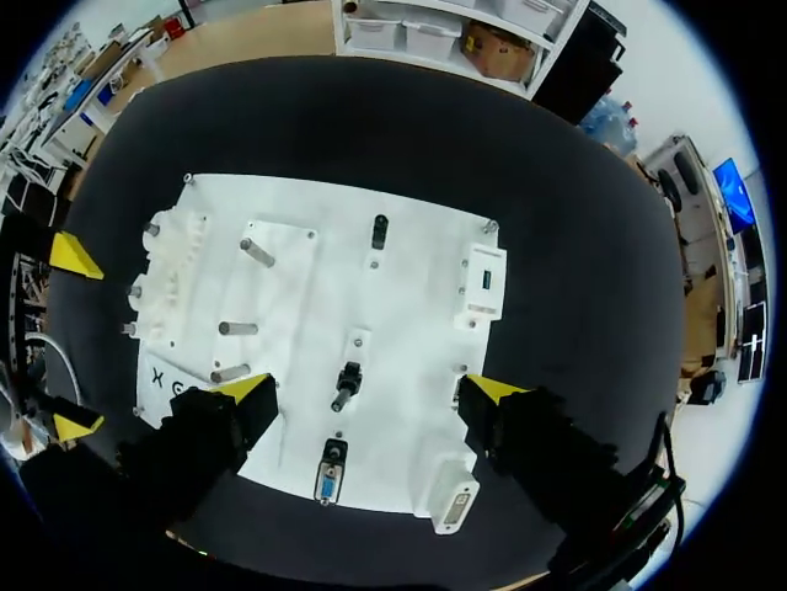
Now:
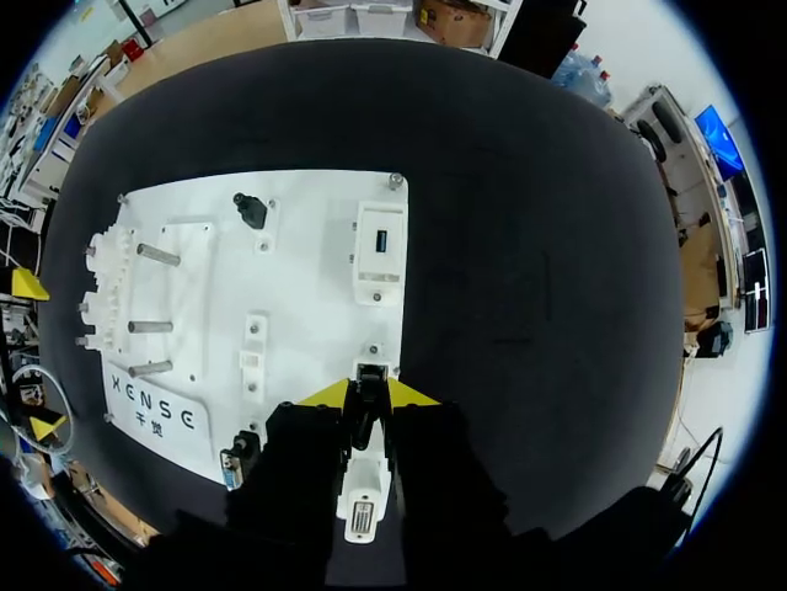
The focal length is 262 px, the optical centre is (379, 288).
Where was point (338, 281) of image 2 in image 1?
[441, 307]
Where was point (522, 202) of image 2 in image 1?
[573, 256]
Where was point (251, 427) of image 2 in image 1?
[337, 436]
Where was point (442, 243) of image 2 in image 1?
[516, 284]
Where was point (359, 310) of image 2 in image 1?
[455, 334]
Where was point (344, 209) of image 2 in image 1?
[448, 245]
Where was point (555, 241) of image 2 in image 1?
[593, 290]
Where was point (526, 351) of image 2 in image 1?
[565, 377]
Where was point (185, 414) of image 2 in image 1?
hidden
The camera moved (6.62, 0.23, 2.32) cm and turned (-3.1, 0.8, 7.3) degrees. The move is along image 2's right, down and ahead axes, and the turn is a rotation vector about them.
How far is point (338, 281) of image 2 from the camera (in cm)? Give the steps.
Same point in image 1: (441, 307)
Lens distortion: small
Corrected for the turn = (441, 307) rotated by (3.1, -0.8, -7.3) degrees = (438, 285)
Shift in x = 438 − 338 = 100 px
Pixels from centre = 438 − 379 = 59 px
Depth = (focal length × move right − pixels from centre × move ahead) ÷ shift = (262 × 6.62 − 59 × 2.32) ÷ 100 = (1734.44 − 136.88) ÷ 100 = 1597.56 ÷ 100 = 16.0 cm
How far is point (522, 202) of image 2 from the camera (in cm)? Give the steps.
Same point in image 1: (573, 256)
Lens distortion: too large to triangulate
Estimated depth ≈ 17.7 cm
